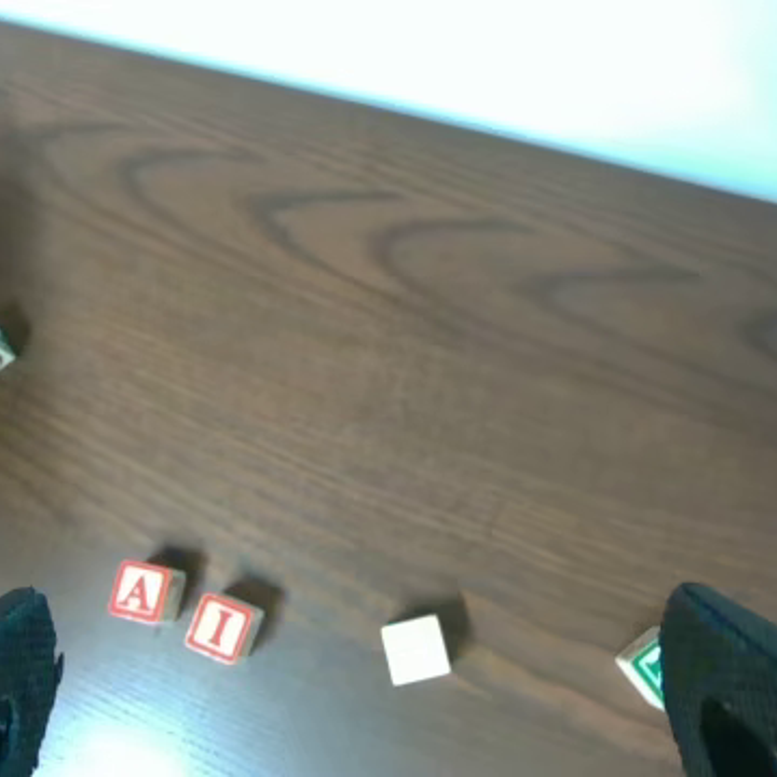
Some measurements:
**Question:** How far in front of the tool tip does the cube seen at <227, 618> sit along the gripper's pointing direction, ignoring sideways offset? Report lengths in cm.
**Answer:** 22.4cm

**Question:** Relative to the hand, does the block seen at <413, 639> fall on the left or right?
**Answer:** right

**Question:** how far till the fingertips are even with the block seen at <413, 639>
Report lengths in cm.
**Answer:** 21.0cm

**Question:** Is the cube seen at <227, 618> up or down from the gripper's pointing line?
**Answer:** down

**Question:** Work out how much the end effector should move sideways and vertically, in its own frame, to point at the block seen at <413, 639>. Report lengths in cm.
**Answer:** 3.3cm right, then 20.6cm down

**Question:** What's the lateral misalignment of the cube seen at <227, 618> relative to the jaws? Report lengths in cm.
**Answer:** 6.7cm left

